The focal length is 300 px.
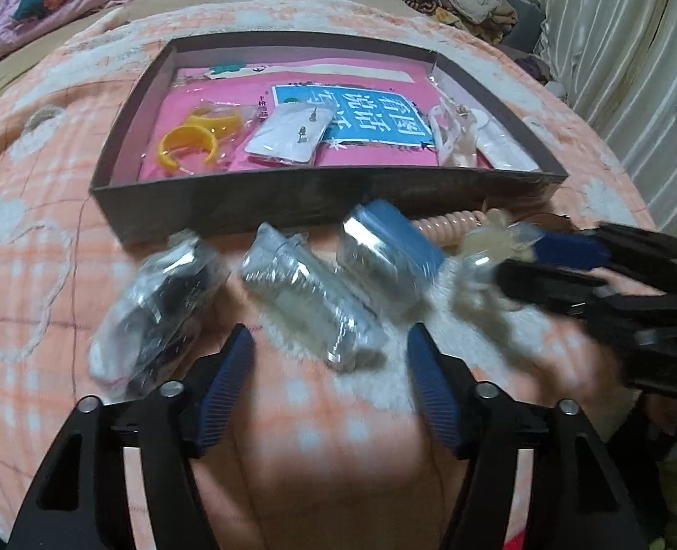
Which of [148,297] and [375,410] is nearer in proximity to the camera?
[148,297]

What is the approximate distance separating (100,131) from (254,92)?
13.3cm

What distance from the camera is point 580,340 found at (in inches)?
6.04

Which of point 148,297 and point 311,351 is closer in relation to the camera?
point 148,297

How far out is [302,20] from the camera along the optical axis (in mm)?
389

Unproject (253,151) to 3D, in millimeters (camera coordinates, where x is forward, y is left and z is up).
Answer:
(160, 49, 71)

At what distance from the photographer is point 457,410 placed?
75mm

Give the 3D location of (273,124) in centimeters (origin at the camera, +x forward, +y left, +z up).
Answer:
(17.1, 4.0, 9.4)

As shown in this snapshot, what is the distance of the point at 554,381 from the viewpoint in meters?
0.14

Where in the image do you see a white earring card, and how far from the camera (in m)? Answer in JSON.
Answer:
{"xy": [289, 135], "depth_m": 0.166}

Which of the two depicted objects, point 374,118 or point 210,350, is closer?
point 210,350

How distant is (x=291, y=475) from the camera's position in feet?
0.32

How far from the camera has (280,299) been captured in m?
0.12

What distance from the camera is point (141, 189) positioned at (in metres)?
0.10

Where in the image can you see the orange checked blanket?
(33, 263)

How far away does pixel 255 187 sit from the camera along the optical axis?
0.12 meters

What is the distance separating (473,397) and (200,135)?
0.613ft

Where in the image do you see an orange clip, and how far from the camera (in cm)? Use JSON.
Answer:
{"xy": [195, 135], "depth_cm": 15.4}

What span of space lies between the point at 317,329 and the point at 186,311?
5.2 centimetres

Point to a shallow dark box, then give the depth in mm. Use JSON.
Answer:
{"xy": [319, 194], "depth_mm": 131}

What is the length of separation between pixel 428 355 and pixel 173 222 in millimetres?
120
